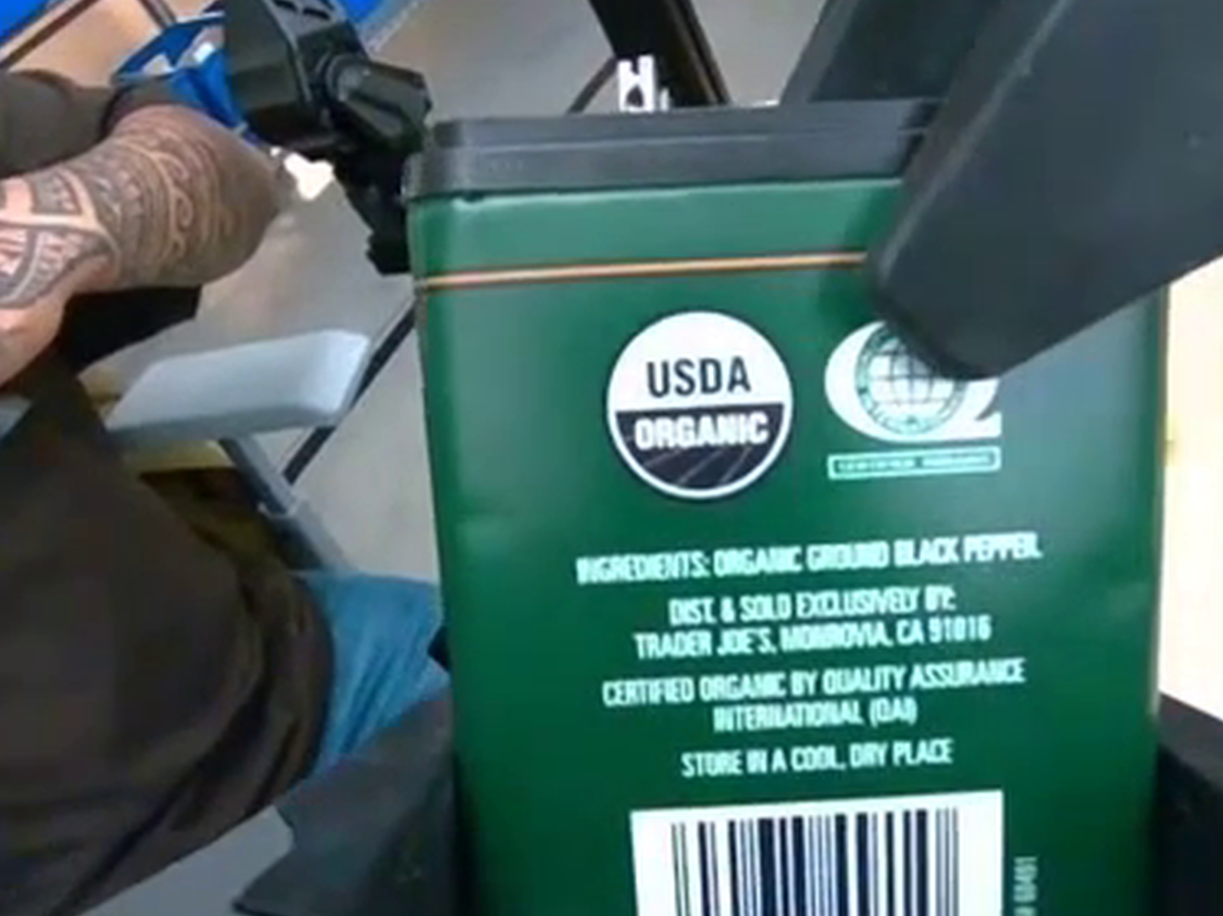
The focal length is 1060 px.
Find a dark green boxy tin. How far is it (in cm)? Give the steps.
Position in the image: (800, 549)
Opposite edges: (446, 614), (1154, 605)
Size in the image = sqrt((1154 - 446)^2 + (614 - 605)^2) = 708 px
Physical size: about 5.3 cm
Distance = focal length * physical size / size in the image = 1060 * 5.3 / 708 = 7.9 cm
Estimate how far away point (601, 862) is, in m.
0.081
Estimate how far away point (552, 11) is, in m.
3.382
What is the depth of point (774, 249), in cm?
7.4
